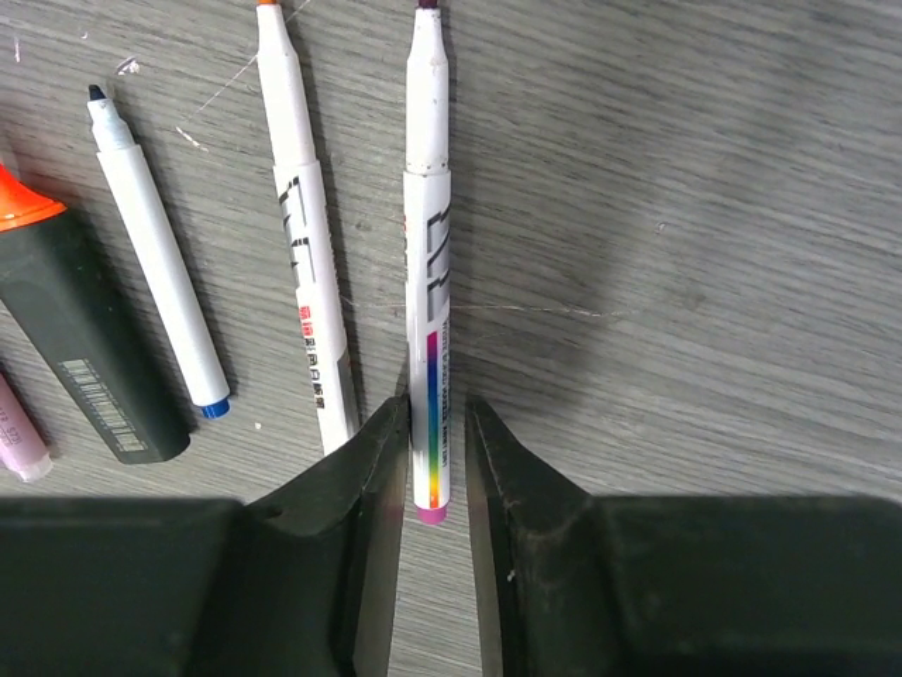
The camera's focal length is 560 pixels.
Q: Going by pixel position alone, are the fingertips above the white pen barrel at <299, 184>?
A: No.
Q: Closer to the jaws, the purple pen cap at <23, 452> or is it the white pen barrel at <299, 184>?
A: Closer one's the white pen barrel.
